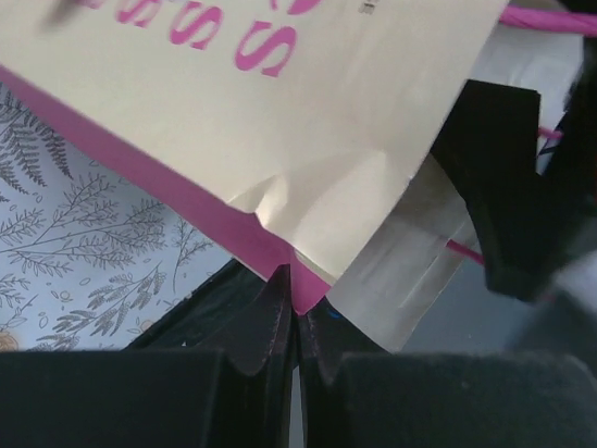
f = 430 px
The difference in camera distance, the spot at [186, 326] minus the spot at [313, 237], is 26.1 centimeters.
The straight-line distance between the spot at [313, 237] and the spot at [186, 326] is 29.2 centimeters.
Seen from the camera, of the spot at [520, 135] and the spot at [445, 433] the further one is the spot at [520, 135].
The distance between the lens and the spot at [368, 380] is 3.2 centimeters.
